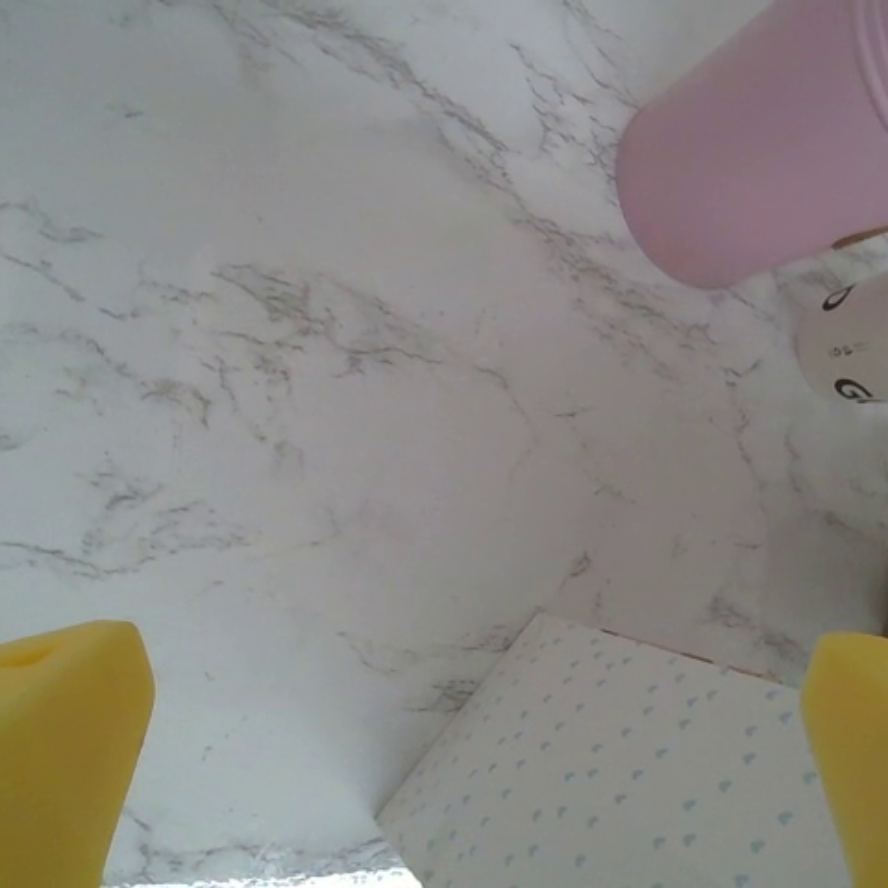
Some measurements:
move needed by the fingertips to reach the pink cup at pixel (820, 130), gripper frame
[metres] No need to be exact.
0.12 meters to the right / 0.04 meters up / 0.22 meters forward.

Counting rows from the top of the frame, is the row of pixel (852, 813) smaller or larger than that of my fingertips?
Larger.

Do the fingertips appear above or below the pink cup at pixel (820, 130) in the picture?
Below.

